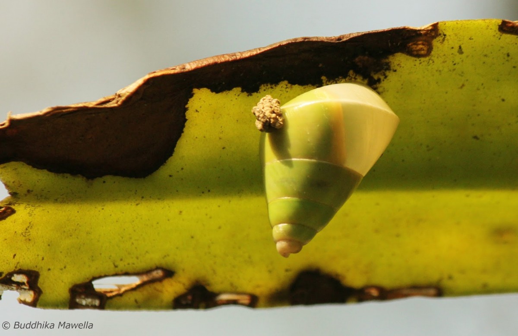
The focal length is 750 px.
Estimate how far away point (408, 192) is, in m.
0.135
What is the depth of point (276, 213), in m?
0.119
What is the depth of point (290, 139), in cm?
11.7
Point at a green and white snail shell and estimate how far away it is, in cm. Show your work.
Pixel: (320, 157)
Endpoints: (274, 240), (364, 86)
Size in the image = √((364 − 274)² + (240 − 86)²) = 178 px
Physical size ≈ 2.8 cm
Depth = focal length × physical size / size in the image = 750 × 2.8 / 178 = 11.8 cm
